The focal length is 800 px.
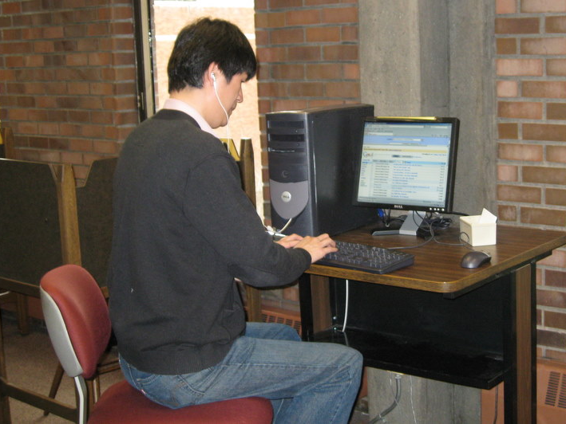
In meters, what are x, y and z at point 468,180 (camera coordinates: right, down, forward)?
(0.62, -0.11, 2.68)

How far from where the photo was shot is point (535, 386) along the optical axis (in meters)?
2.28

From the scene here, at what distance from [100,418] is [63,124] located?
2.36 metres

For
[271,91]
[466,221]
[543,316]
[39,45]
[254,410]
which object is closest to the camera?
[254,410]

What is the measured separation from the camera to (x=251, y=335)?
2.21 metres

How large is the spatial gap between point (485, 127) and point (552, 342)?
0.75 m

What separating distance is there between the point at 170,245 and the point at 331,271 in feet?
1.71

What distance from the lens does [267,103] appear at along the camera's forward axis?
10.5 feet

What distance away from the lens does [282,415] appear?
6.61 ft

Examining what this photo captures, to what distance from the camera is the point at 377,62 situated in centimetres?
265

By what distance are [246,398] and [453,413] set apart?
1.24m

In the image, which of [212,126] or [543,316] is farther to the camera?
[543,316]

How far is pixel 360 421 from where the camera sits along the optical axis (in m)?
3.05

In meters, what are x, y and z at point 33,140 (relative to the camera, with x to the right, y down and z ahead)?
(-1.28, -0.37, 4.13)

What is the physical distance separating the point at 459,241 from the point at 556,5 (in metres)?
0.81

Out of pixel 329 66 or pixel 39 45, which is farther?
pixel 39 45

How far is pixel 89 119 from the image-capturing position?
3845mm

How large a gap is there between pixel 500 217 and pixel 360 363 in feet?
3.08

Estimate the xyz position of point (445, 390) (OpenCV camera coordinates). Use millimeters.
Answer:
(579, 637, 2833)

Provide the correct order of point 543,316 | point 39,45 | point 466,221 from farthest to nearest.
point 39,45 > point 543,316 > point 466,221

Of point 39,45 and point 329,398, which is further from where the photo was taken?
point 39,45

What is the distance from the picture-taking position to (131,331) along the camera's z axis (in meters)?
1.83

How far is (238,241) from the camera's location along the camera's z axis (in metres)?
1.78
